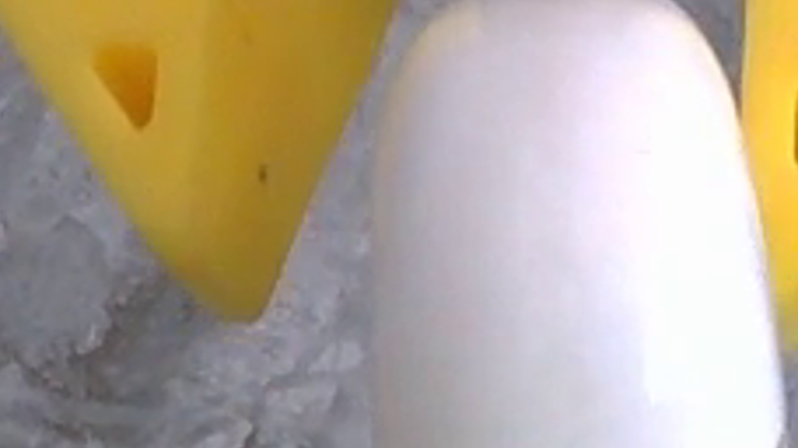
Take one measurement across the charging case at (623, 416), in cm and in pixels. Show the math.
Real size ≈ 2.0 cm
Opposite edges: (374, 424), (787, 411)
Apparent size = √((787 − 374)² + (424 − 411)²) = 413 px
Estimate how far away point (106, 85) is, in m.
0.10
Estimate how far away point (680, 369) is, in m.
0.06
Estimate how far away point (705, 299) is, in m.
0.06
